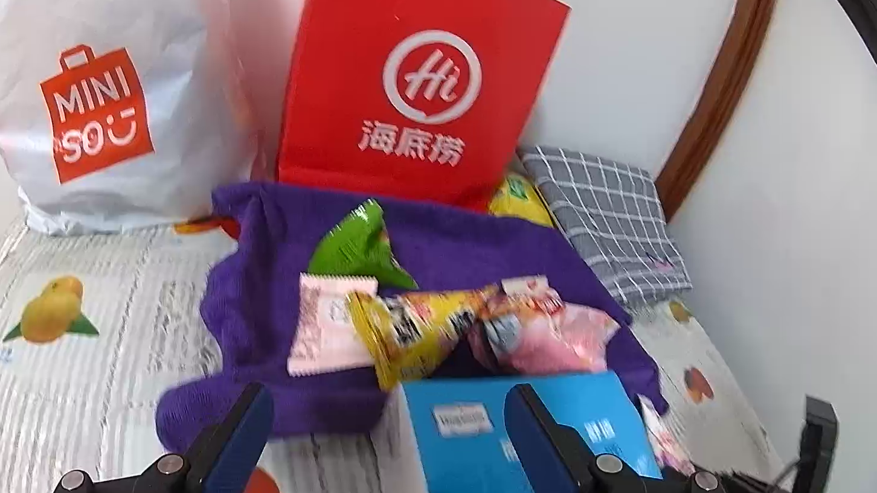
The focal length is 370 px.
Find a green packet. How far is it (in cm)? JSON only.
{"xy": [357, 246], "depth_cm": 25.6}
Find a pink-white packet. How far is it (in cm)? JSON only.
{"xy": [327, 341], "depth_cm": 22.0}
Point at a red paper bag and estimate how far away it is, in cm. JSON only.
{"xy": [424, 50], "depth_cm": 25.1}
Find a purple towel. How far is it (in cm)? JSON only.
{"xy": [447, 246], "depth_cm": 35.9}
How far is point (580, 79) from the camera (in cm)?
40.2
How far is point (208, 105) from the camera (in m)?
0.223
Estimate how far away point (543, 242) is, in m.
0.382
